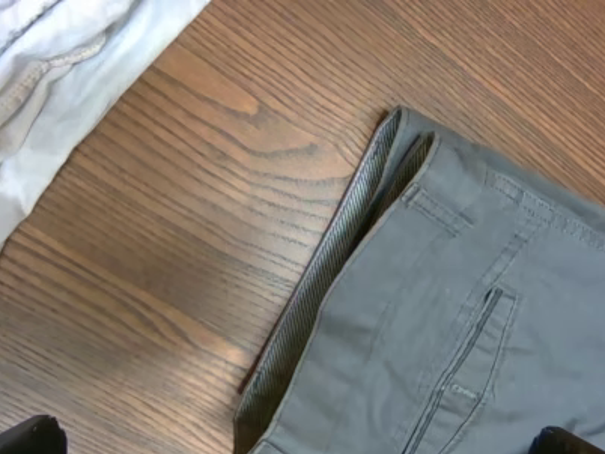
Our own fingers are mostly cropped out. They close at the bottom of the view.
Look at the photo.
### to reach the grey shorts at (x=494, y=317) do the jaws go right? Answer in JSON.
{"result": true}

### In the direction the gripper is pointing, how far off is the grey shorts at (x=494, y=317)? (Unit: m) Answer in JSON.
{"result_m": 0.203}

